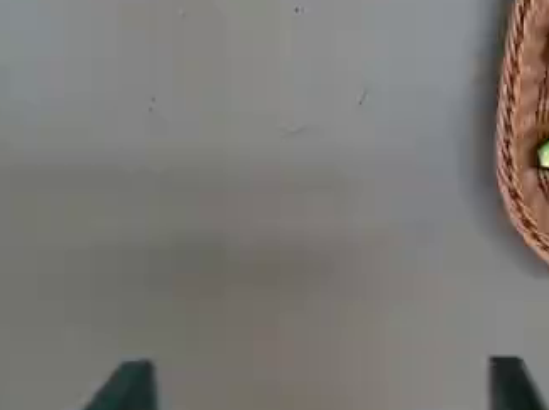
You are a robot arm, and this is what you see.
From the viewpoint of this photo, point (210, 339) is 0.65 meters away.
From point (423, 31) to point (370, 76) it is 0.06 meters.
The camera sees point (421, 27) at a depth of 0.56 meters.
Measured from the camera, the closer of point (370, 76) and point (519, 387) is point (519, 387).
The z-distance from the camera to point (423, 31) is 0.56 meters.
As far as I can tell, point (321, 262) is 0.61 meters from the camera.
Relative to the camera, point (541, 292) sits at a depth of 0.58 meters.
